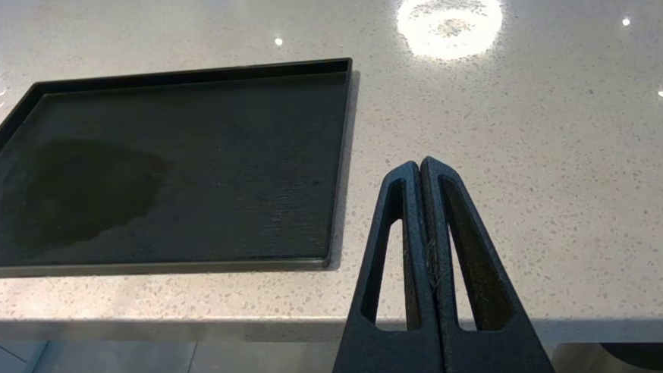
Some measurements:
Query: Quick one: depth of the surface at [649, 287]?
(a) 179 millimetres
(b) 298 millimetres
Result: (b) 298 millimetres
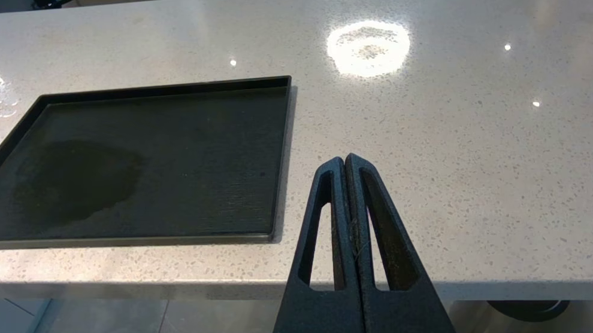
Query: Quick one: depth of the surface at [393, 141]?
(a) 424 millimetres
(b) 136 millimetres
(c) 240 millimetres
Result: (a) 424 millimetres
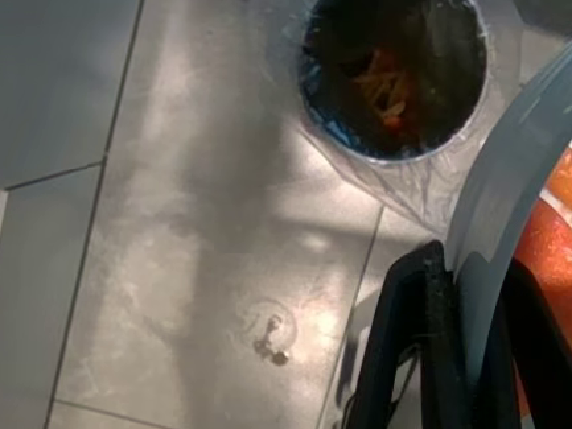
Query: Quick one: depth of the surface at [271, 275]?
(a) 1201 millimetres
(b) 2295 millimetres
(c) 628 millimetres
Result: (a) 1201 millimetres
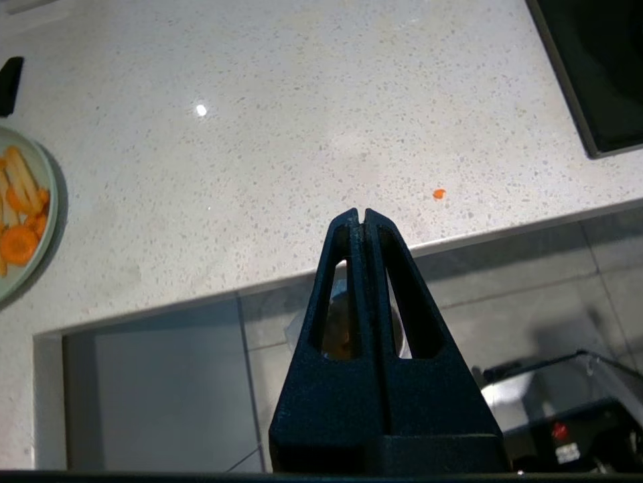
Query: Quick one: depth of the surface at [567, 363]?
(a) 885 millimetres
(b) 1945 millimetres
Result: (a) 885 millimetres
